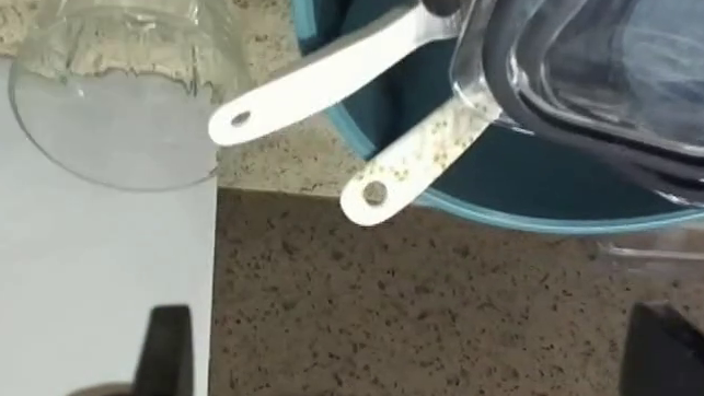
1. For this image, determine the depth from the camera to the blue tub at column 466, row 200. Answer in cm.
33.7 cm
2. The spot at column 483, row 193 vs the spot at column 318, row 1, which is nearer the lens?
the spot at column 318, row 1
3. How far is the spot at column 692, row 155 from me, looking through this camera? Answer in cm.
30.4 cm
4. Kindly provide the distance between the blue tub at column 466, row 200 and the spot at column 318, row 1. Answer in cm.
11.3 cm
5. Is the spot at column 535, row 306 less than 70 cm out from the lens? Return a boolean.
true
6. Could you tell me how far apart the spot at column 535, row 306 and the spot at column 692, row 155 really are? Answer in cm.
18.2 cm
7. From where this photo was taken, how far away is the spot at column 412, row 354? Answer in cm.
42.5 cm
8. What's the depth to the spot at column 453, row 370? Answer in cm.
42.5 cm
